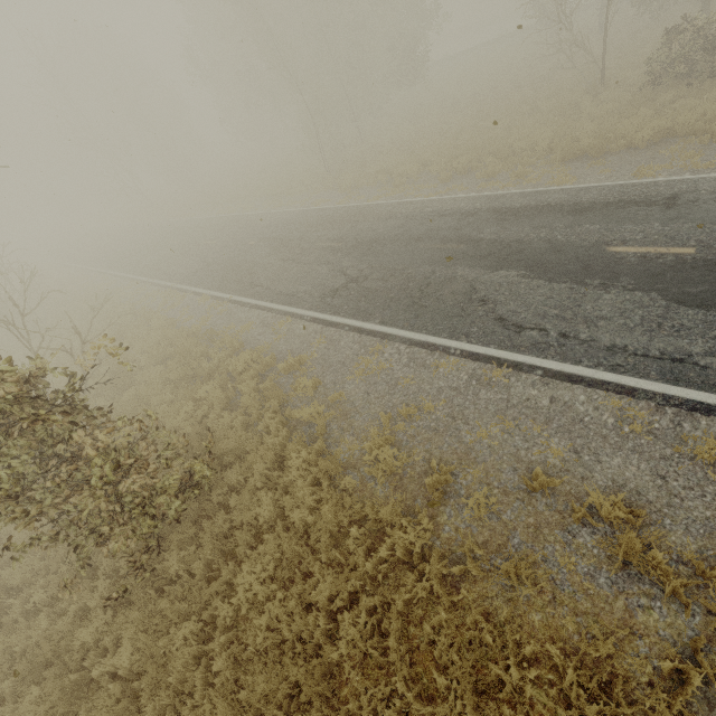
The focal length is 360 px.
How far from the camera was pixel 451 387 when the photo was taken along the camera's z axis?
719cm

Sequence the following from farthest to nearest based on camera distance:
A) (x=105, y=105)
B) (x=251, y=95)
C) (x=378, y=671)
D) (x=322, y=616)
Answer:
(x=105, y=105)
(x=251, y=95)
(x=322, y=616)
(x=378, y=671)

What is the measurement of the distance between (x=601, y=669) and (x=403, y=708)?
2240 mm

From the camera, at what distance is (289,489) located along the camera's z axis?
654 centimetres

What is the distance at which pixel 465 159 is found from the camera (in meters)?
15.6

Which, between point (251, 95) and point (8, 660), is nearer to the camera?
point (8, 660)

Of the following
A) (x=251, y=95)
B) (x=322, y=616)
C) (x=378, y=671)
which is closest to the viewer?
(x=378, y=671)

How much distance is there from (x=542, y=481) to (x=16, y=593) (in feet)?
34.9

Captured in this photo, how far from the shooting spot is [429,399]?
282 inches

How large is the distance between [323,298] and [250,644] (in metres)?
8.55

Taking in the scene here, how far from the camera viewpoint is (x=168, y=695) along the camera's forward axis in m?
5.03

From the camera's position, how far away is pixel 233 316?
13086 millimetres

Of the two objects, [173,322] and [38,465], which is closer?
[38,465]

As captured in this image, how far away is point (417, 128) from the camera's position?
22.3 metres

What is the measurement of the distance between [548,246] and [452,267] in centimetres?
235

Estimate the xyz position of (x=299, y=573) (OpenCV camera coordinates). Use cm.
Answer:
(-93, 341, 568)

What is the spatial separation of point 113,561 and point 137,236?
30.0 meters

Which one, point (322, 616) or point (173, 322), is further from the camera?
point (173, 322)

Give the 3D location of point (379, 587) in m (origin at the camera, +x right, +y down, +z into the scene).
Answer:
(0.31, 3.22, 5.02)

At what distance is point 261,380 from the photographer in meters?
9.62
